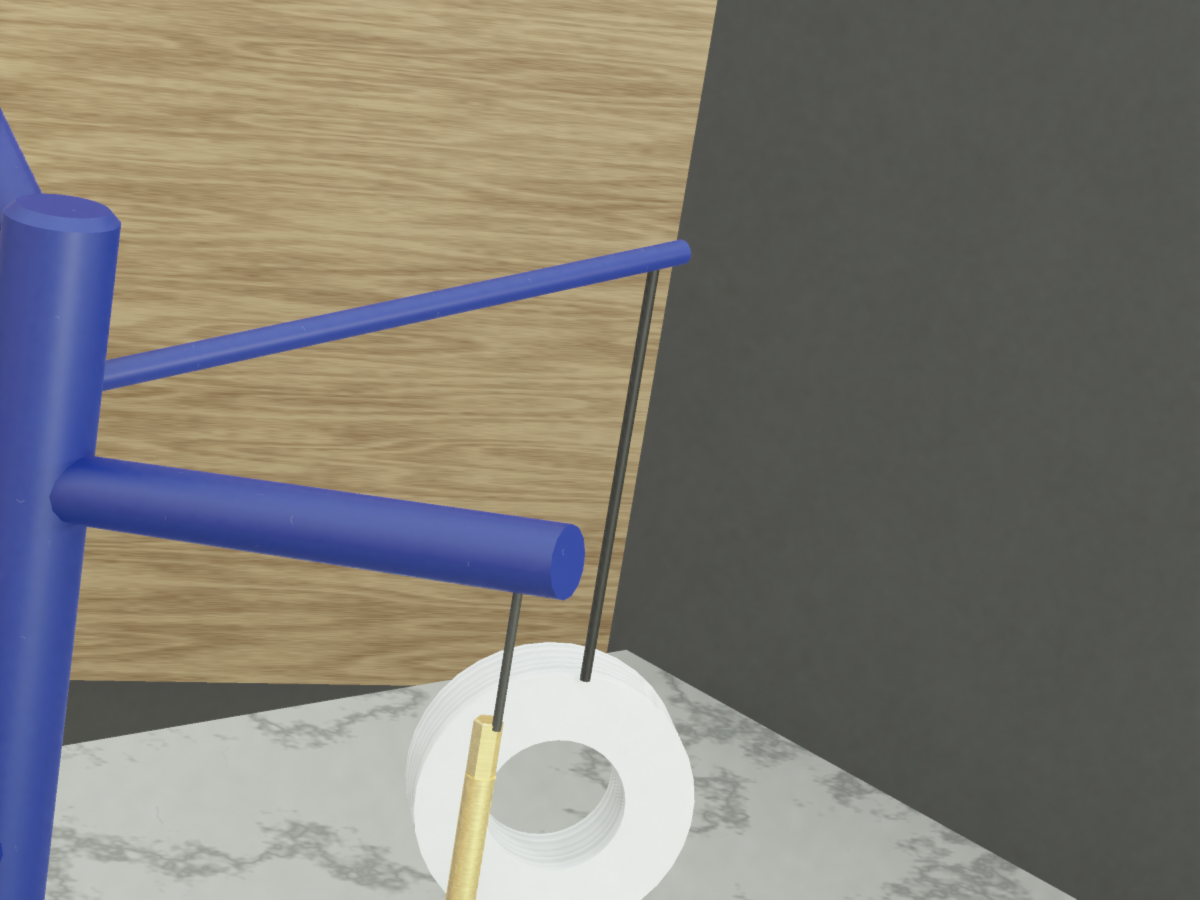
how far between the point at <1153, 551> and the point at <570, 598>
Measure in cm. 188.5 centimetres or so.
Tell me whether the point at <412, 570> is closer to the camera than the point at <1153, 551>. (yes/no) yes
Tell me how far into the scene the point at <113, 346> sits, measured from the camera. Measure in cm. 273.6 centimetres.
